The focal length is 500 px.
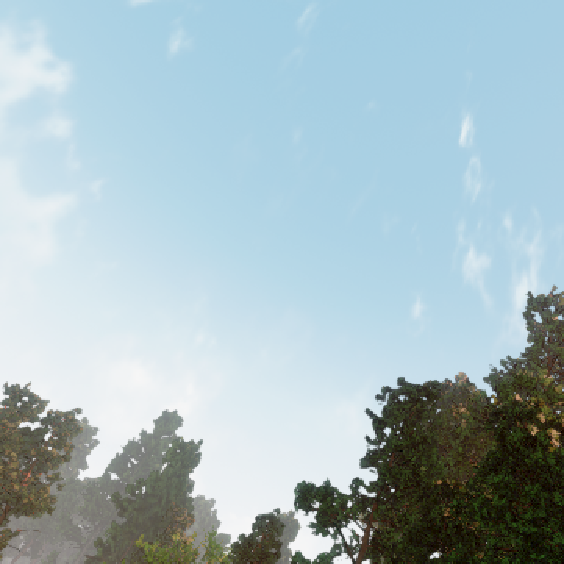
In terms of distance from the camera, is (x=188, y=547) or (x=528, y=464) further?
(x=188, y=547)

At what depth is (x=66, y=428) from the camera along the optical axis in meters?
77.4

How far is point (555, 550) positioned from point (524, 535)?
1.90 meters

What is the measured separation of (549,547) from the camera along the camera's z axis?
24.1 metres

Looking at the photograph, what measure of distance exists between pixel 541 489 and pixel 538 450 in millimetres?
2915

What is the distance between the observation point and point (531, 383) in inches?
1755

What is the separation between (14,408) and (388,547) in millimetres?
61557

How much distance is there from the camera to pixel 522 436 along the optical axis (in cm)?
3157

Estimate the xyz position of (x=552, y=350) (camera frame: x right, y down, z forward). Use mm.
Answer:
(33291, 8529, 56361)

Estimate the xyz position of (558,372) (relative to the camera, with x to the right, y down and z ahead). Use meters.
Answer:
(35.21, 11.58, 57.72)

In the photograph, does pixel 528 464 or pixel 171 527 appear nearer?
pixel 528 464

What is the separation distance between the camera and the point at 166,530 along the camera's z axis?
246ft

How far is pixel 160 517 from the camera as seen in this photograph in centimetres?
7825

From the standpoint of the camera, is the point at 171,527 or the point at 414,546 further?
the point at 171,527

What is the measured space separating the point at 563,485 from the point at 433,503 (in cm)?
1025

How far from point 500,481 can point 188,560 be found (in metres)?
43.2

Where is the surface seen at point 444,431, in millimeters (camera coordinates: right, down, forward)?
(20672, 19285, 58890)

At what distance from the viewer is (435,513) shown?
33581 millimetres

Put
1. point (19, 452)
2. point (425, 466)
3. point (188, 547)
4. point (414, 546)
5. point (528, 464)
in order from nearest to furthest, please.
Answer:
point (528, 464)
point (414, 546)
point (425, 466)
point (188, 547)
point (19, 452)

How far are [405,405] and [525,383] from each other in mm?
12301

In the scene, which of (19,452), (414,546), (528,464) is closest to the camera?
(528,464)

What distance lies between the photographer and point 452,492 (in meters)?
34.6

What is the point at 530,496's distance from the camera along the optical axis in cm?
2688
